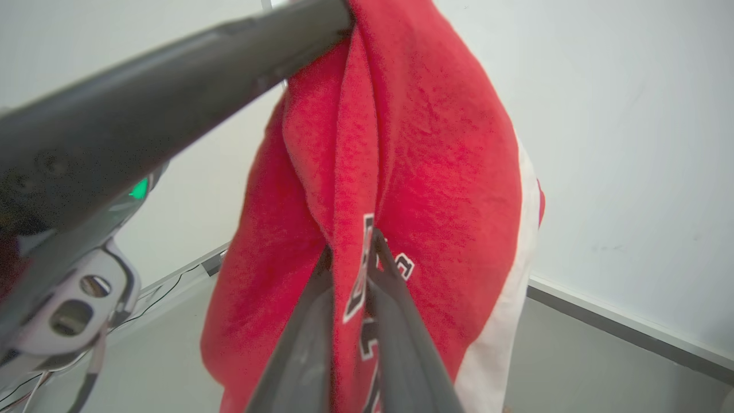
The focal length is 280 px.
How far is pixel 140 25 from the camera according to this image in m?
0.617

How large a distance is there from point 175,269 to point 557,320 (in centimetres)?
107.1

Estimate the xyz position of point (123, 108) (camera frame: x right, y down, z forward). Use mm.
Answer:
(-55, -27, 62)

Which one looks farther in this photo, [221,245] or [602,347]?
[221,245]

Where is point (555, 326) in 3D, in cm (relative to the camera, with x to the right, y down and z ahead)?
(45.2, 23.2, 64.8)

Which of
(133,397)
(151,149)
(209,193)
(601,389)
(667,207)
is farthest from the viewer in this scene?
(209,193)

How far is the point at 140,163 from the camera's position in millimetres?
68

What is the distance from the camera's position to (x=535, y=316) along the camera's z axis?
67.6 cm

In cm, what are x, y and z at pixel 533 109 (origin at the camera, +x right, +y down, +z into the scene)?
(30.1, -21.2, 49.2)

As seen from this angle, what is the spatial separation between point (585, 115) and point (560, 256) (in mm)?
289

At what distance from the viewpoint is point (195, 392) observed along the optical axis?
24.14 inches

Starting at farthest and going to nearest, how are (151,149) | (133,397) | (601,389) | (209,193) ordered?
(209,193) → (133,397) → (601,389) → (151,149)

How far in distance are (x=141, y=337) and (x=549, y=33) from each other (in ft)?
3.778

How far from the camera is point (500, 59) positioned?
49.0 cm

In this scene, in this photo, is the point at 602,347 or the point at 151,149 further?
the point at 602,347

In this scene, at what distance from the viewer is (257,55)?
2.85 inches

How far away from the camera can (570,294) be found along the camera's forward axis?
0.609 metres

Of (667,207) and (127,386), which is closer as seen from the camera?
(667,207)

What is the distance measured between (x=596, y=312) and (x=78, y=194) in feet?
2.579

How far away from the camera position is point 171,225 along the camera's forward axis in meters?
0.806

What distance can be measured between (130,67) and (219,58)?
0.064 feet

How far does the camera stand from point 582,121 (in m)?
0.451

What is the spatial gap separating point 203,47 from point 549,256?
70.4 centimetres
